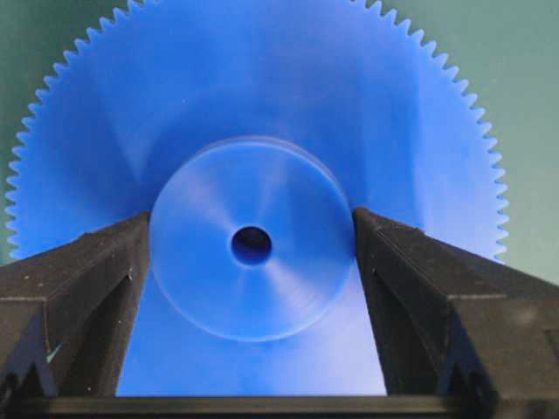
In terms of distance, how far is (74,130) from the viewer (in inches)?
6.13

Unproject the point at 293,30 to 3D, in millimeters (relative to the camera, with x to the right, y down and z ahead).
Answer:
(6, -48, 151)

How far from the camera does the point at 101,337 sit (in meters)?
0.120

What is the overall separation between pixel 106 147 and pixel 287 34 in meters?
0.059

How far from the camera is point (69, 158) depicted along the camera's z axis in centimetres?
15.7

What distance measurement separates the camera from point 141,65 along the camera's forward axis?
153 mm

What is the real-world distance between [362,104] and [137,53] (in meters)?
0.064

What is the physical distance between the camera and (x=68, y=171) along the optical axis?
158 millimetres

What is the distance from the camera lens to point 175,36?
0.494 ft

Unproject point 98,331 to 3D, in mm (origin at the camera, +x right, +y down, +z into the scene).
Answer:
(-37, 27, 121)

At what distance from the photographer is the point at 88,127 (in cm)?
15.6

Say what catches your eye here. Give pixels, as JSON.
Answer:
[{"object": "large gear", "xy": [251, 105]}]

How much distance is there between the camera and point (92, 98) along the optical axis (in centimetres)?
15.4
